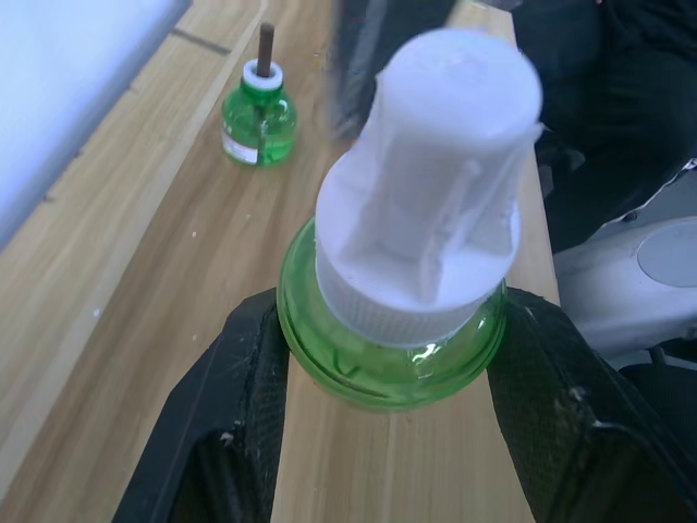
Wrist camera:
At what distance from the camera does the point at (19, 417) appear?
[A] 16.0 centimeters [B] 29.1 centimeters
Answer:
A
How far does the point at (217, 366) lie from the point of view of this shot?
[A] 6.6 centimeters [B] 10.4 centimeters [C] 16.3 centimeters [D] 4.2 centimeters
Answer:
A
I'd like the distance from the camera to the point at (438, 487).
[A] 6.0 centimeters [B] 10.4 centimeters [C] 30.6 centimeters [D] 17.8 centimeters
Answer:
D
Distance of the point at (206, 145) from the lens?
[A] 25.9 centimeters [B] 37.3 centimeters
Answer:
A
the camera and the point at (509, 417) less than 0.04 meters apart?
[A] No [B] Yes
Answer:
A
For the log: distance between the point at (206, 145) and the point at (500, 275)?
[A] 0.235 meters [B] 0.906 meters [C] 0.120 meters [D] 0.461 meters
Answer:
A
